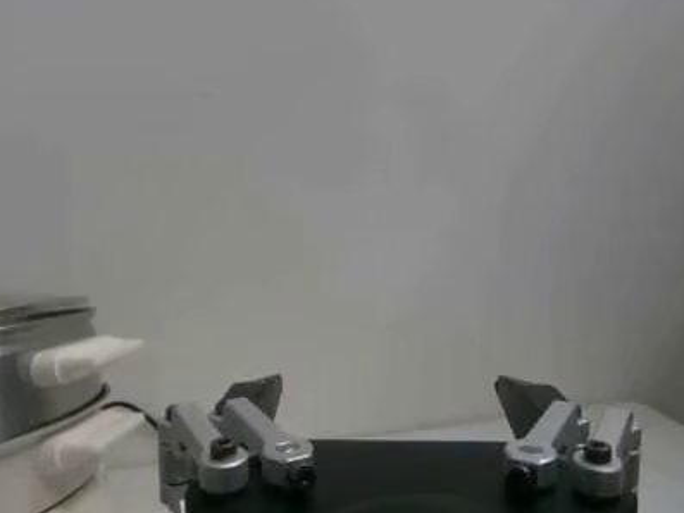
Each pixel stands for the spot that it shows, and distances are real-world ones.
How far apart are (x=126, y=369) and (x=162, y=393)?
0.183 ft

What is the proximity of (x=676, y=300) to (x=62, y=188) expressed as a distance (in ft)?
2.685

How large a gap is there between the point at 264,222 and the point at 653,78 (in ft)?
1.820

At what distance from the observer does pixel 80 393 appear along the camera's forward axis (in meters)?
0.423

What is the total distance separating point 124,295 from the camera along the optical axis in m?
0.734

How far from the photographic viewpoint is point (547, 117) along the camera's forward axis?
734 millimetres

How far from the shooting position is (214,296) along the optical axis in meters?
0.731

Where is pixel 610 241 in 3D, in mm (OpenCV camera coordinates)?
(358, -19, 734)

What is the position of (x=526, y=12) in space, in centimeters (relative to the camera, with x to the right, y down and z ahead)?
(24.5, -32.4, 73.6)

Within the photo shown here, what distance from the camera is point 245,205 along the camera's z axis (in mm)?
730

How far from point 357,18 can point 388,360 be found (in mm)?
447

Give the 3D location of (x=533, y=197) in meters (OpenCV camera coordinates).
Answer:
(0.252, -0.078, 0.733)

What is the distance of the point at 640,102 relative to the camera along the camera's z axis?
0.736 metres

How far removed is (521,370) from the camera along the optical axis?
0.731 metres

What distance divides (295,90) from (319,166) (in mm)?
103

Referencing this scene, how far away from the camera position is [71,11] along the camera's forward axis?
2.406 feet

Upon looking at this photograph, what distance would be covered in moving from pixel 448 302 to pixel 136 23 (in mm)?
540

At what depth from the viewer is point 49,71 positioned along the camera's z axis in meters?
0.734
